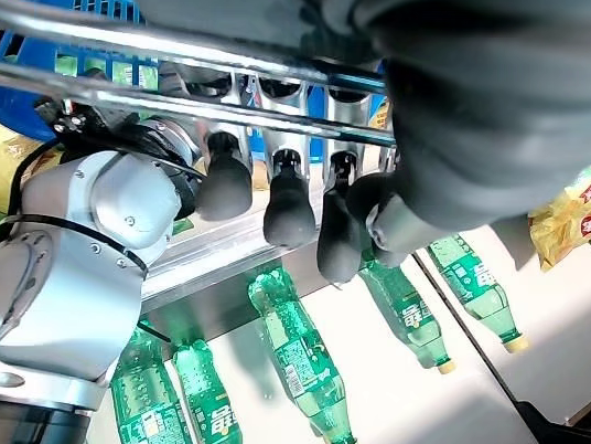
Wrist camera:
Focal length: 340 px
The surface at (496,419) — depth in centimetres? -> Estimated at 51.8cm.
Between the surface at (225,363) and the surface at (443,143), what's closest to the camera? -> The closer one is the surface at (443,143).
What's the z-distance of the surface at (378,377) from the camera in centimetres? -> Its depth is about 51.8cm.
